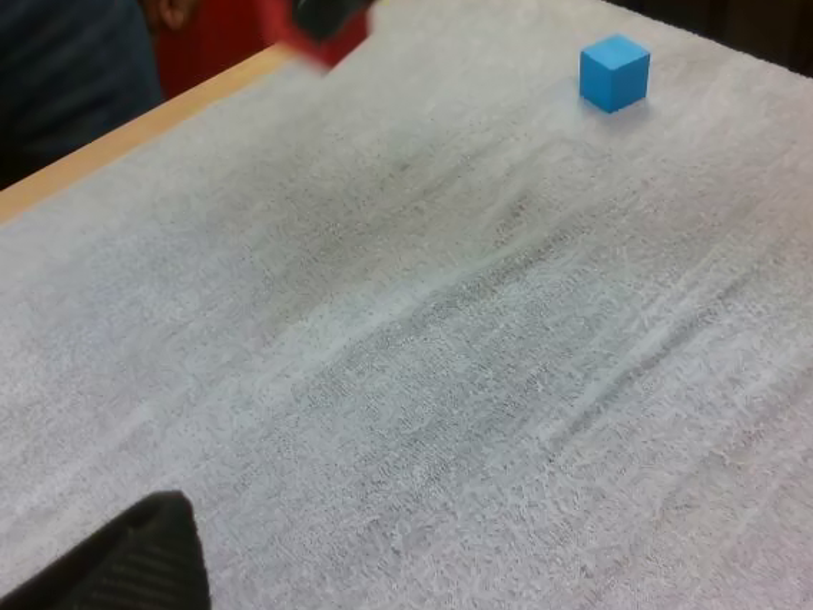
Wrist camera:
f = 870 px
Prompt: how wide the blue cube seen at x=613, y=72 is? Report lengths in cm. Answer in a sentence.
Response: The blue cube seen at x=613, y=72 has a width of 5.3 centimeters.

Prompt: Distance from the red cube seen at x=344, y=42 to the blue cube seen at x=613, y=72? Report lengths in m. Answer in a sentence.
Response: The direct distance between the blue cube seen at x=613, y=72 and the red cube seen at x=344, y=42 works out to 0.308 meters.

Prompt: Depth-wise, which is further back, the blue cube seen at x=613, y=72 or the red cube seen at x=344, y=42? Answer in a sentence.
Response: Of the blue cube seen at x=613, y=72 and the red cube seen at x=344, y=42, the more remote from the camera is the blue cube.

